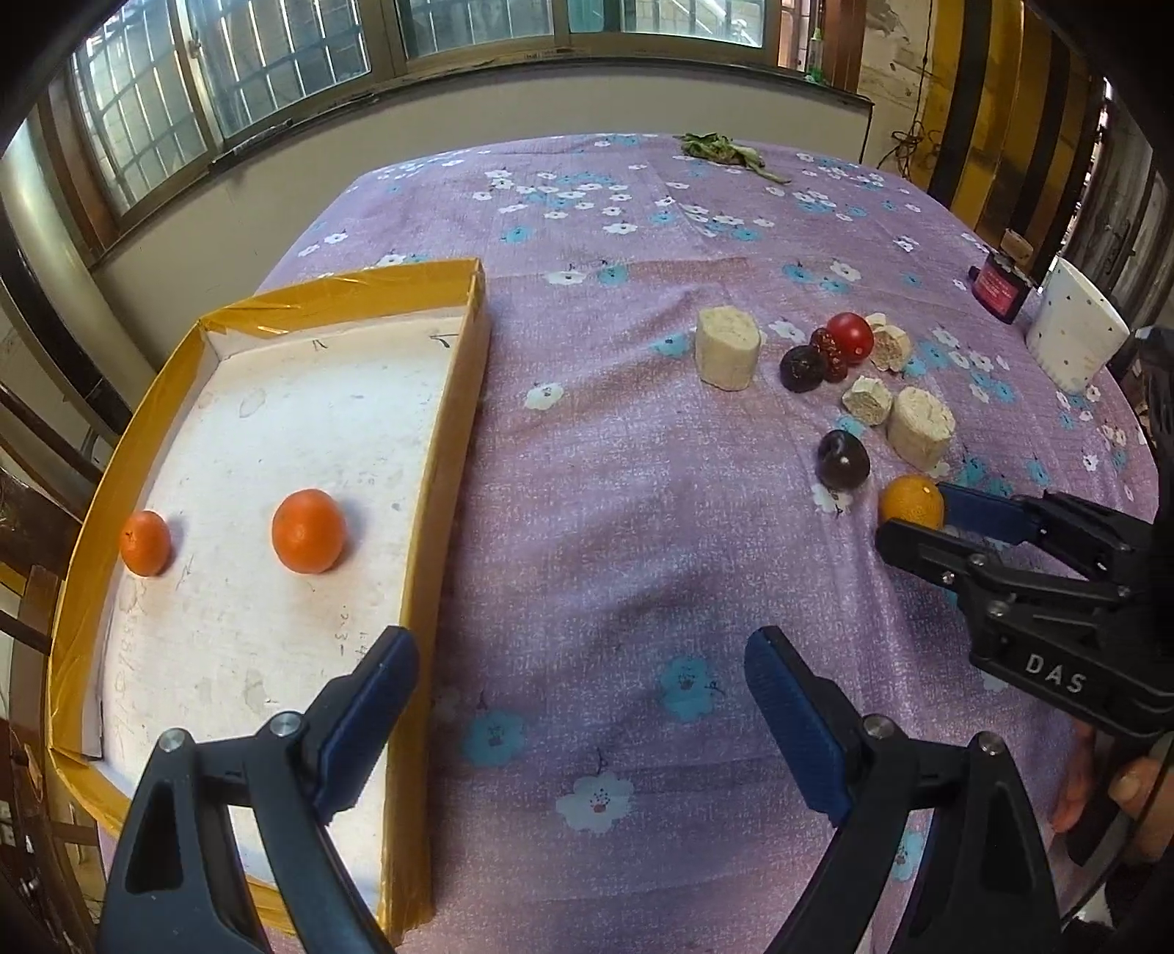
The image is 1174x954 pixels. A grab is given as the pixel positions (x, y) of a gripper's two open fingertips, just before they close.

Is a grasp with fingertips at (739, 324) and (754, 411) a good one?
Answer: Yes

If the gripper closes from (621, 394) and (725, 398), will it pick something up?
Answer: No

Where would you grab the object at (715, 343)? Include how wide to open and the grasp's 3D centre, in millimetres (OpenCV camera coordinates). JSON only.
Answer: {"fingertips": [[671, 346], [773, 375]], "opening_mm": 55, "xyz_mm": [73, -74, 214]}

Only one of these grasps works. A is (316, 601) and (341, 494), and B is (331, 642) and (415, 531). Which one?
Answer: A

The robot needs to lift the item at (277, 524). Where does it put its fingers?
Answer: [[285, 597], [362, 496]]

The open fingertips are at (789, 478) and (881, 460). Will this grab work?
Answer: Yes

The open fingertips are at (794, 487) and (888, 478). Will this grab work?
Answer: No

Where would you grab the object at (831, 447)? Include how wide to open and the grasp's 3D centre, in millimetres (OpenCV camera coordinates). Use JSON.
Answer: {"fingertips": [[779, 465], [889, 467]], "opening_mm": 62, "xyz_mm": [119, -18, 183]}

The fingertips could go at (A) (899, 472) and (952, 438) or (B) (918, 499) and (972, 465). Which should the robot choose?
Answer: A

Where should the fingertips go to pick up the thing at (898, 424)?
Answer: [[898, 390], [947, 487]]

